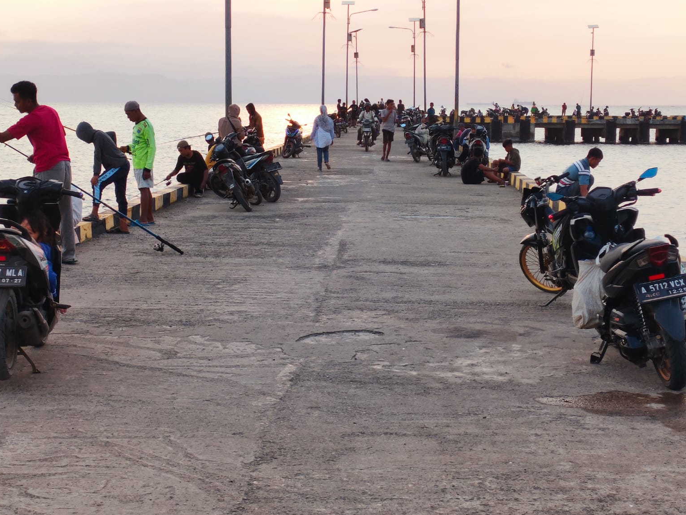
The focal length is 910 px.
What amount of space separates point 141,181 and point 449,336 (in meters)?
6.96

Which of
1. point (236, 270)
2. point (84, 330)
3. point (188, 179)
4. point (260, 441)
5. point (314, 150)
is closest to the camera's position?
point (260, 441)

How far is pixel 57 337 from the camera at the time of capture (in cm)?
658

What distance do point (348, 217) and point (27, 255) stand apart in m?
8.93

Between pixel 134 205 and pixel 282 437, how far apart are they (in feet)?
34.3

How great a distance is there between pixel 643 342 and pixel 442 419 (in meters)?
1.54

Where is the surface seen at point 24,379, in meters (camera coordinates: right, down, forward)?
(-1.93, 0.74, 5.53)

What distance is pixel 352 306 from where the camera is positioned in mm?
7690

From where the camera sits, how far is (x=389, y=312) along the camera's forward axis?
748cm

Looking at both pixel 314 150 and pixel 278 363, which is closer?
pixel 278 363

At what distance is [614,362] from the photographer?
608 centimetres

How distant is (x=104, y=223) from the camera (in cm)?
1230

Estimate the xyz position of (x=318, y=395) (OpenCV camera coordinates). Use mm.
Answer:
(-142, 796, 5261)

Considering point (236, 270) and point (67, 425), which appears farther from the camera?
point (236, 270)

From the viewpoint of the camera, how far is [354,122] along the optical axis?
6970 cm

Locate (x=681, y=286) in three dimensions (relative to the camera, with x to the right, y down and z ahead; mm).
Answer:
(2041, 173, 5484)

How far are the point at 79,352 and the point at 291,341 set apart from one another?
146cm

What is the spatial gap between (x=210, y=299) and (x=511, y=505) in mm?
4617

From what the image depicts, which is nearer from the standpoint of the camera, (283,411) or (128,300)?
(283,411)

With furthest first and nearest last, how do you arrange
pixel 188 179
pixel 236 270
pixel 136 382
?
pixel 188 179
pixel 236 270
pixel 136 382

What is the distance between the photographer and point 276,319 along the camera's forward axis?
23.7 feet

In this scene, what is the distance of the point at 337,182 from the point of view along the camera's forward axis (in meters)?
20.7

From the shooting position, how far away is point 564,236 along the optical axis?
7.33 meters
